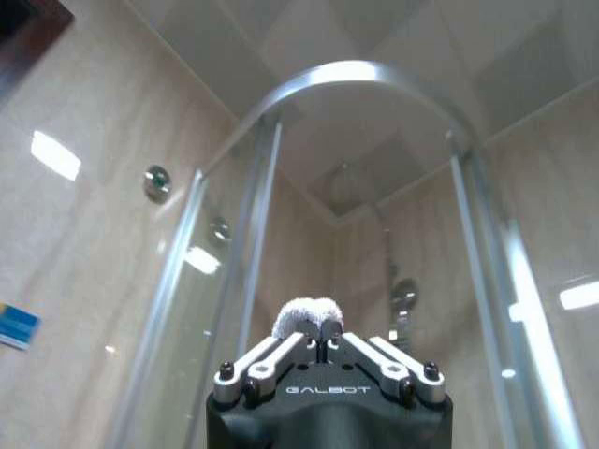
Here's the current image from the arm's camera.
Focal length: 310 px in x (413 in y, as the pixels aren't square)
<question>I'd like to know which is nearer the camera: pixel (387,37) or pixel (466,398).</question>
<answer>Pixel (466,398).</answer>
<question>distance camera pixel (318,47)
I need it in cm.</question>
<answer>130.0 cm.</answer>
<question>Which sits further from the lens, pixel (582,109) or pixel (101,408)?</question>
<answer>Pixel (582,109).</answer>
